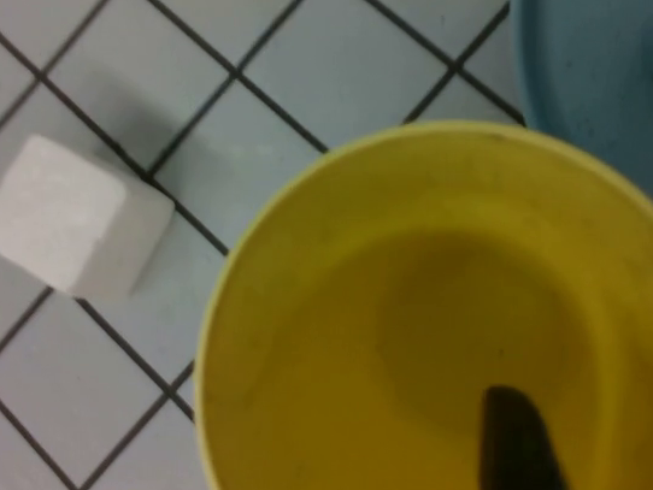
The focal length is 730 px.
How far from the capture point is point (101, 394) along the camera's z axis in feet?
0.745

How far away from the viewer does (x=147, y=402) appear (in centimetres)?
22.4

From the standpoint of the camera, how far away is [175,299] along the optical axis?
224 millimetres

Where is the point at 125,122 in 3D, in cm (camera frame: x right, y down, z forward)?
(-6.5, -4.0, 23.8)

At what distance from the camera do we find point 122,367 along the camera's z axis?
0.227 metres

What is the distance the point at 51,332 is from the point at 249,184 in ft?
0.261

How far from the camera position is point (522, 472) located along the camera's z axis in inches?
3.40

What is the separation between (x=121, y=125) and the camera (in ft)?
0.782

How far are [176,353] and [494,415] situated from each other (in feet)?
0.458

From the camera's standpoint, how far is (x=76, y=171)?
20.8 centimetres

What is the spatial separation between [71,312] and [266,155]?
0.262 feet

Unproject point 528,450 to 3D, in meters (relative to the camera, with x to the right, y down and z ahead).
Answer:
(0.025, 0.026, 0.091)

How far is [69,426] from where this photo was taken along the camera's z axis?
228 mm

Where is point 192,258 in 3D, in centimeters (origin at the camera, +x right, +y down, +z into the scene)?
(-4.1, 0.4, 22.3)

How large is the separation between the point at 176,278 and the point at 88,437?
56mm

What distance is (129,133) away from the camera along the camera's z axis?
0.779ft

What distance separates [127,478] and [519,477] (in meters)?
0.169
